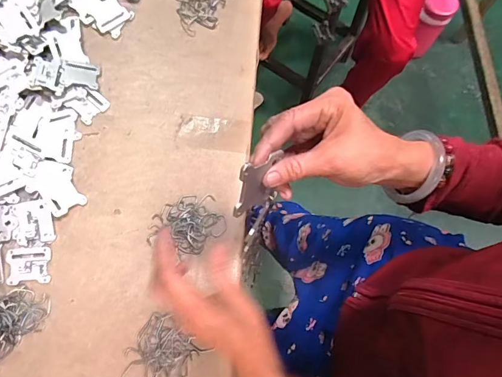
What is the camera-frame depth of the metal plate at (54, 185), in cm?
48.0
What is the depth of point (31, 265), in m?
0.461
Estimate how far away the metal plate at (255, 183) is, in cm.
29.9
